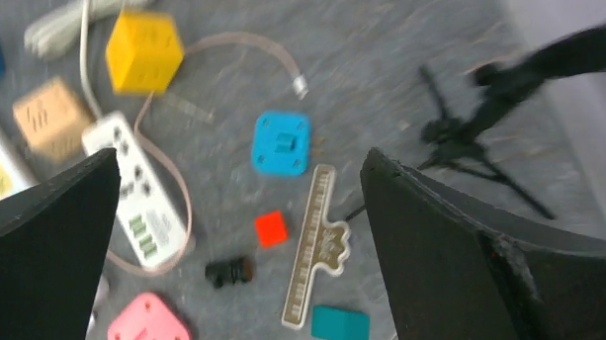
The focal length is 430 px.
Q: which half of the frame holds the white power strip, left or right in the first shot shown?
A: left
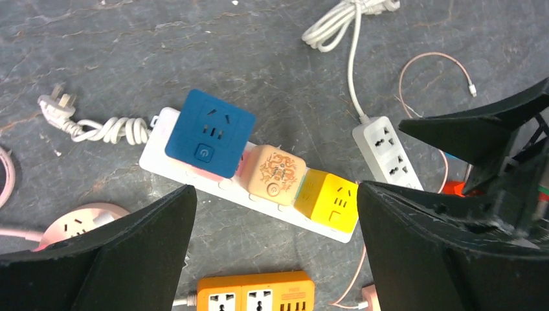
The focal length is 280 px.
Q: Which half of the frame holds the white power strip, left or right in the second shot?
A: left
